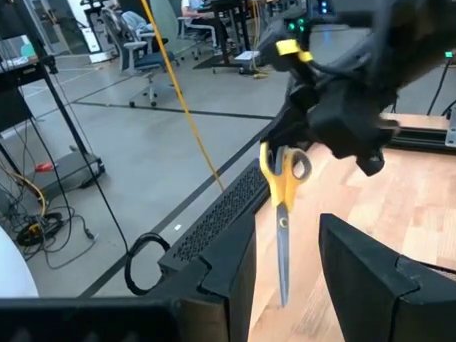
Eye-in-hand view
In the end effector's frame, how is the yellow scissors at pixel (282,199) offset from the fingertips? Right by 0.7 inches, down by 3.7 inches and forward by 8.5 inches.
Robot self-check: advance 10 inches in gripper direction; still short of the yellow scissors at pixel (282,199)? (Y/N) N.
